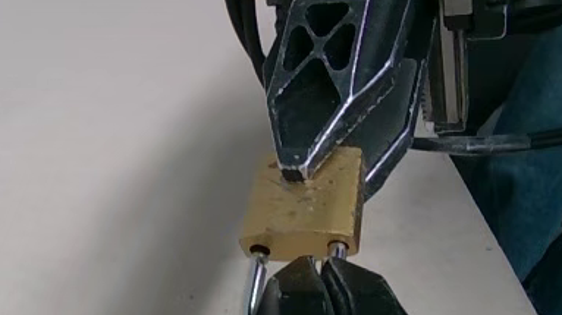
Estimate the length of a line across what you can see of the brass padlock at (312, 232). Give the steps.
Real size ≈ 2.3 cm
Opposite edges: (240, 236), (359, 231)
Apparent size = √((359 - 240)² + (236 - 231)²) = 119 px
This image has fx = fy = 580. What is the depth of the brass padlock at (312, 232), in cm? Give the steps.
Depth = focal length · real size / apparent size = 580 · 2.3 / 119 = 11.2 cm
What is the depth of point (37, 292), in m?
0.290
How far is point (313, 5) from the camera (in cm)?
12.5
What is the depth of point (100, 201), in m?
0.334
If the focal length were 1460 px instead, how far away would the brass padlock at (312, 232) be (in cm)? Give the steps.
Depth = focal length · real size / apparent size = 1460 · 2.3 / 119 = 28.2 cm
